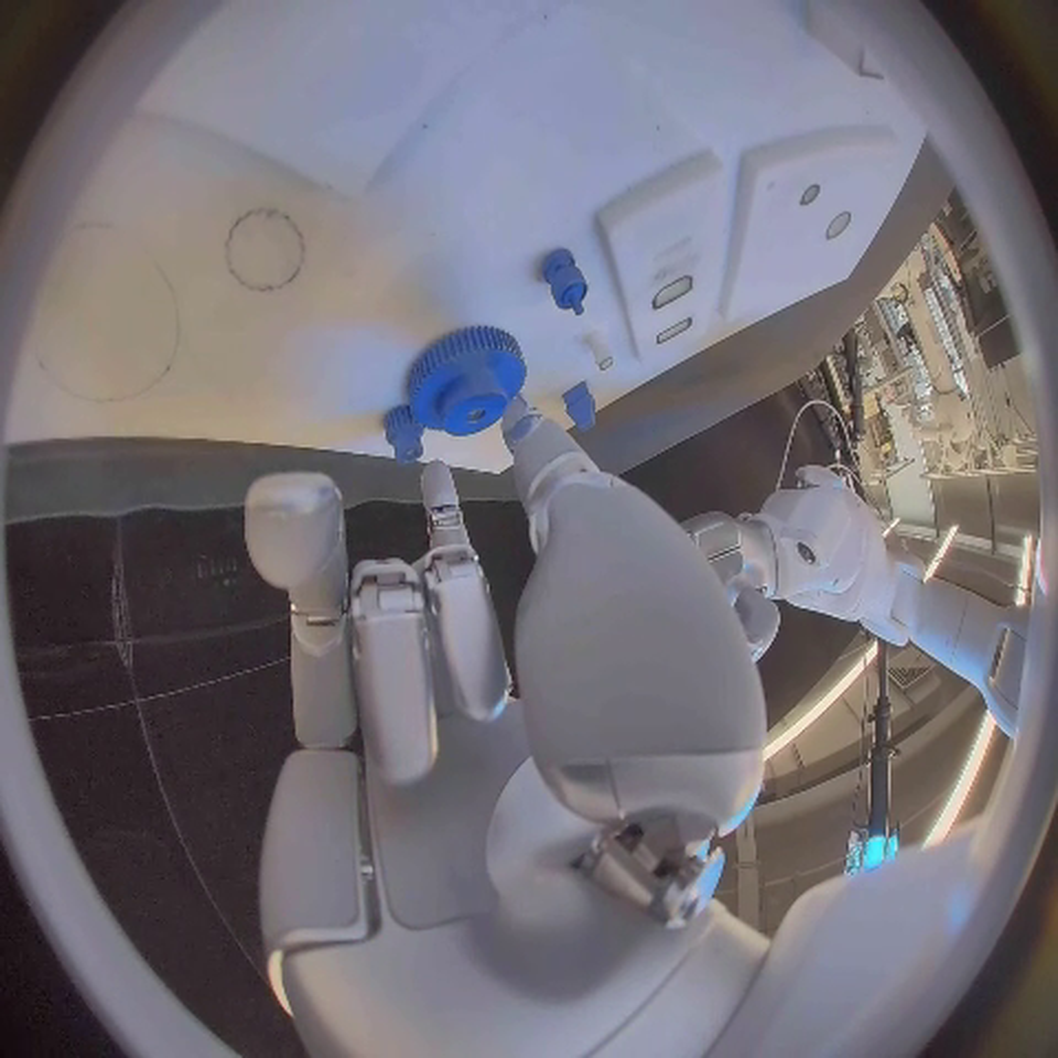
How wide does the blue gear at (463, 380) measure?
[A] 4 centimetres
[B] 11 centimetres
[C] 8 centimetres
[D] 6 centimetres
[D] 6 centimetres
